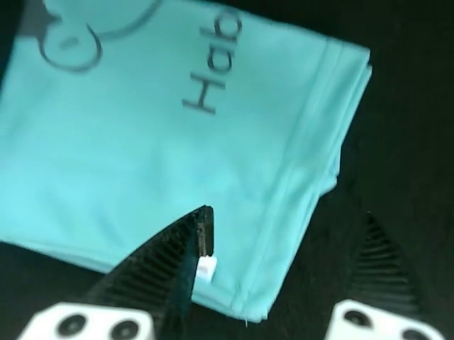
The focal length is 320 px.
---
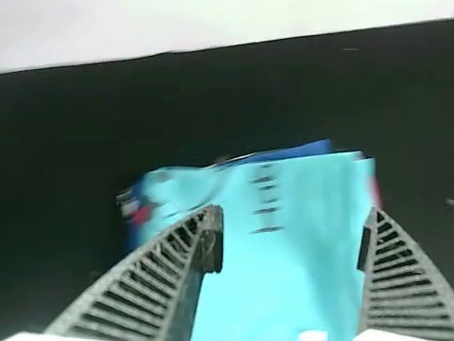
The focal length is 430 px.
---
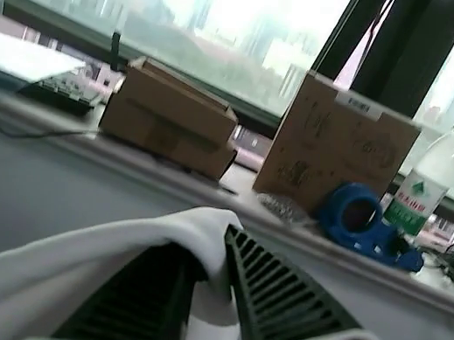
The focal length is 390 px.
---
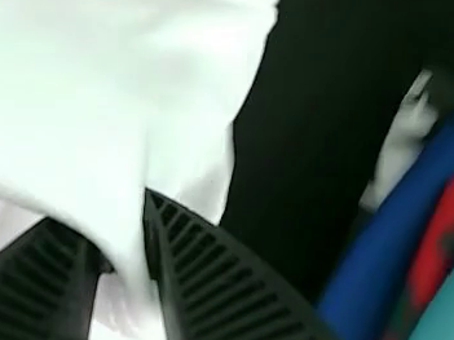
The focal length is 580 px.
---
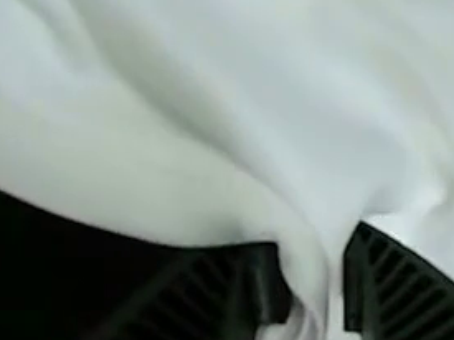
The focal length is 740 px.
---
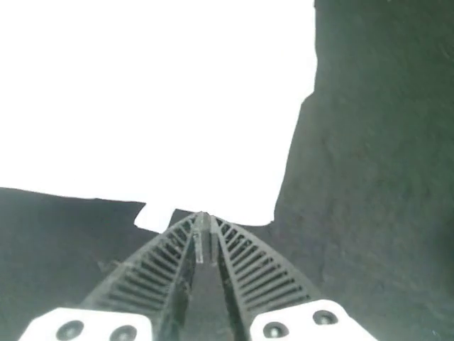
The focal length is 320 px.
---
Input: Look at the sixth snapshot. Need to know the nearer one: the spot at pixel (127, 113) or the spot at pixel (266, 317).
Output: the spot at pixel (266, 317)
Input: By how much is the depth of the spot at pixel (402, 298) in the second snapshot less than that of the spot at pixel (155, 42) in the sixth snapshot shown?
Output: 9 cm
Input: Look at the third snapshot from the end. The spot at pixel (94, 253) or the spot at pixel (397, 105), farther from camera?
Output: the spot at pixel (397, 105)
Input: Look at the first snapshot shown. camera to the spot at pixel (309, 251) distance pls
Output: approx. 19 cm
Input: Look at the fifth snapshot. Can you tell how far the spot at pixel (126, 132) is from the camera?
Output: approx. 17 cm
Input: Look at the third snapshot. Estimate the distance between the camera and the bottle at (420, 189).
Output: approx. 65 cm
